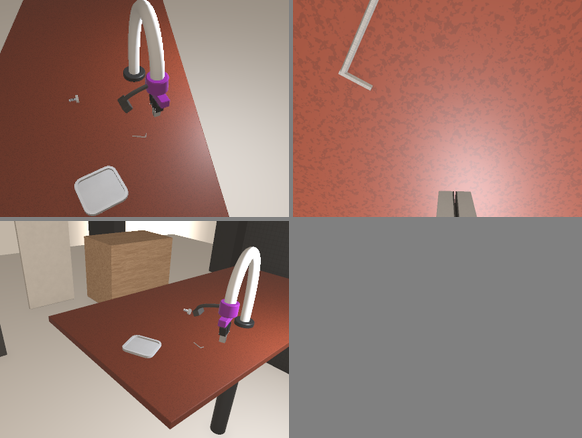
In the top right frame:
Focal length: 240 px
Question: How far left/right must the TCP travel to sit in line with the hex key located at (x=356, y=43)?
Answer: Approximately 4.8 centimeters left.

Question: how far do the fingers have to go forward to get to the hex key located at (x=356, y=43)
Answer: 2.2 centimeters ahead.

